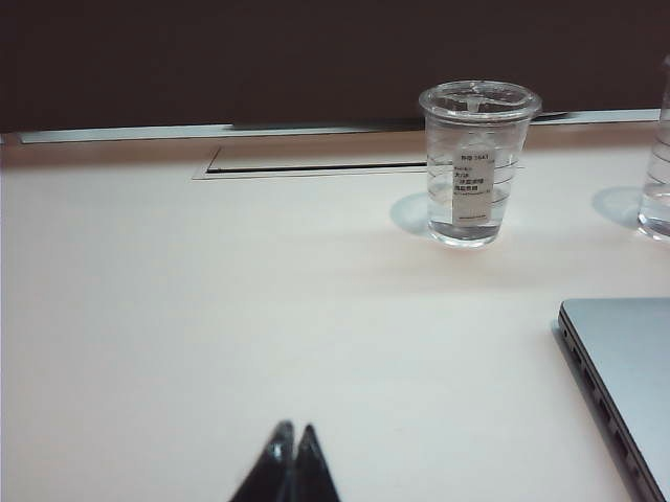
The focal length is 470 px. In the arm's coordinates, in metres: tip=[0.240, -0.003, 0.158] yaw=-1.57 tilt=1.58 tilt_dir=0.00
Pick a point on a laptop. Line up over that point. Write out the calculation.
Laptop: at (628, 366)
Spot straight below the gripper: below the image
Gap right in the image ≈ 0.167 m
Gap up in the image ≈ 0.148 m
Image right, in the arm's axes = (cos(yaw), sin(yaw)) = (cos(-1.57), sin(-1.57)) = (0.001, -1.000)
Image up, in the arm's axes = (-sin(yaw), cos(yaw)) = (1.000, 0.001)
Move = gap right × image right + gap up × image up = 0.167 × (0.001, -1.000) + 0.148 × (1.000, 0.001) = (0.148, -0.167) m
Goal = tip + move = (0.240, -0.003) + (0.148, -0.167) = (0.388, -0.170) m
Length of the move = √(0.148² + (-0.167)²) = 0.223 m
Lined up before moving (within 0.02 m)? 0.223 ≥ 0.02, so no
